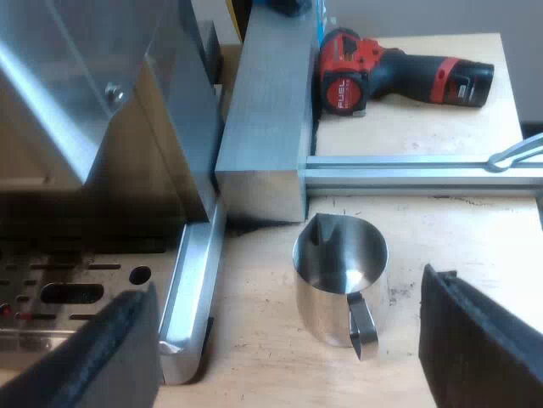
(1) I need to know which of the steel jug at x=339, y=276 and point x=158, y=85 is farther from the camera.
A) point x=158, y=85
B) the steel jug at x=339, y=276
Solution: B
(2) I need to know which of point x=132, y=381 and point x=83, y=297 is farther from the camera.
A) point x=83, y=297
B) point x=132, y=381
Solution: A
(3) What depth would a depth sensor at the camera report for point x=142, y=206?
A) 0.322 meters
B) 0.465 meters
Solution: B
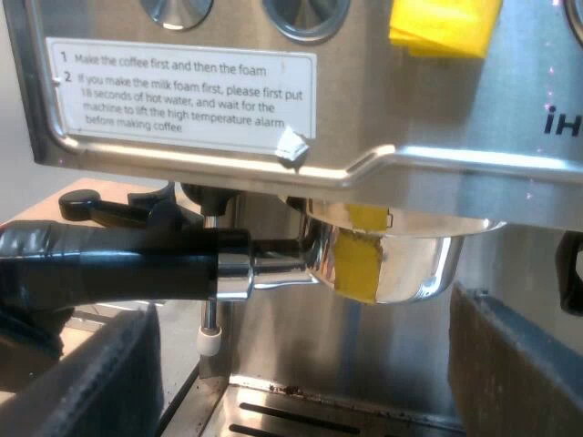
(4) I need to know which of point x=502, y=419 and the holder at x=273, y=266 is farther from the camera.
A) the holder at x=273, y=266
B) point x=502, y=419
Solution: A
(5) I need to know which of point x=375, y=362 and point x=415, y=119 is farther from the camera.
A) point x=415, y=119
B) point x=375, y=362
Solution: B
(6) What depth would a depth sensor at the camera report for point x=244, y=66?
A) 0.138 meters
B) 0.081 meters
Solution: A
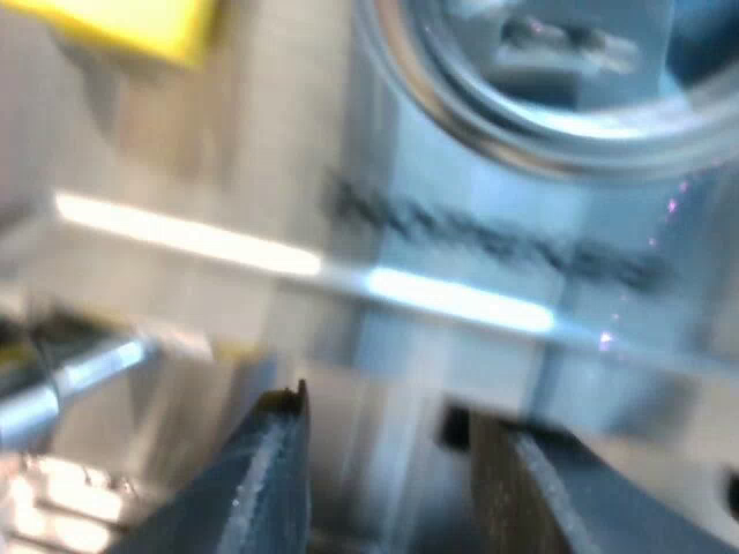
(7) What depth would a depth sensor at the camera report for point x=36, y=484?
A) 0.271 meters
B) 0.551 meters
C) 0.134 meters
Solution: A
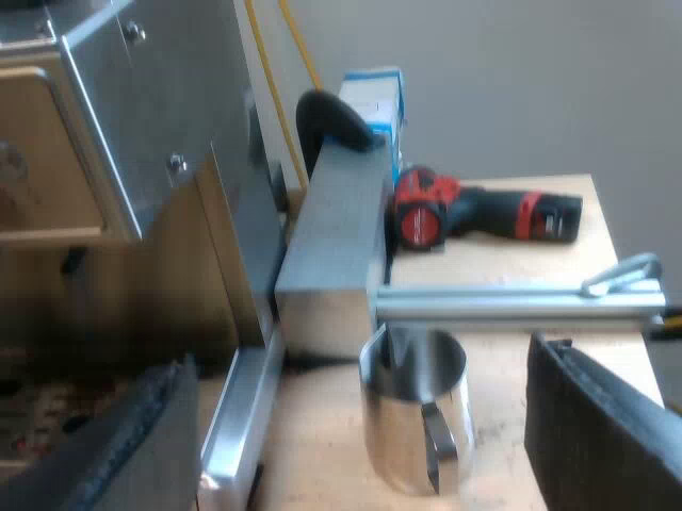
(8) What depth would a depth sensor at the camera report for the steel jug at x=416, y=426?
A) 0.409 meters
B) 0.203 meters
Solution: A
